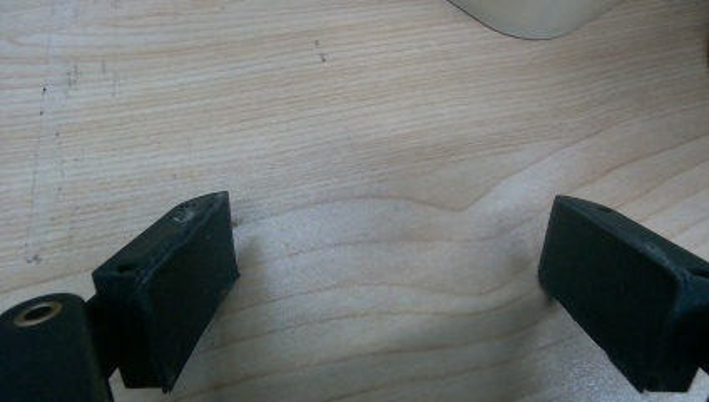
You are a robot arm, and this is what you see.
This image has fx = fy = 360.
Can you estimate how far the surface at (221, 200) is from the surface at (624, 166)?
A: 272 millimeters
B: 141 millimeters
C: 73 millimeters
B
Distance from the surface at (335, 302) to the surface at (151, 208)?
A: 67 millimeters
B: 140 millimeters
A
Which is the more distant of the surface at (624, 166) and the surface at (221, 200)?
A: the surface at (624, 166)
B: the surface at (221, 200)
A
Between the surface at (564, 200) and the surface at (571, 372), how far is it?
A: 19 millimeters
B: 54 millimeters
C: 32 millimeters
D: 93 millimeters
B
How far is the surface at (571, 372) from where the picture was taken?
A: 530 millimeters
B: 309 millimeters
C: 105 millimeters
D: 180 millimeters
C
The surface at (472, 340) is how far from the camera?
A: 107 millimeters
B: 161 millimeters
A
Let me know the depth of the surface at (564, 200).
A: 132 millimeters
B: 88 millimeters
B
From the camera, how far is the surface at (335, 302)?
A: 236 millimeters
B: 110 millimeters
B
